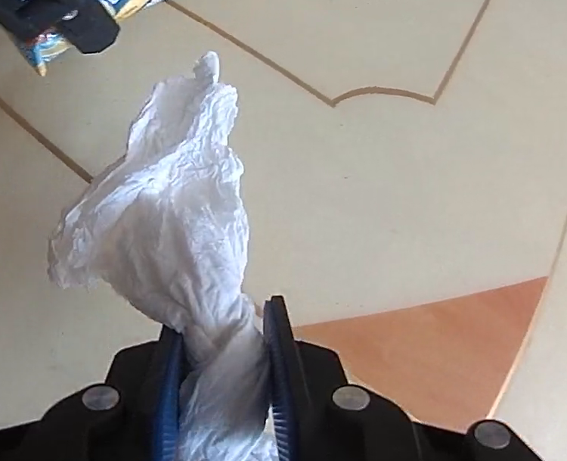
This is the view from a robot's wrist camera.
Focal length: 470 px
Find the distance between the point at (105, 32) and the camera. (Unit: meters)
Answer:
0.151 m
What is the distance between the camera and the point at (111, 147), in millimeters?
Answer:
188 mm
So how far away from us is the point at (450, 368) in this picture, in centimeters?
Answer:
18.6 cm
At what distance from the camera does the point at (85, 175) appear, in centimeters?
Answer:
18.2 cm
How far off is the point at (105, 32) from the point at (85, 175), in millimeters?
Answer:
62 mm
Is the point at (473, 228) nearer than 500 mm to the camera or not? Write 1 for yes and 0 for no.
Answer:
1
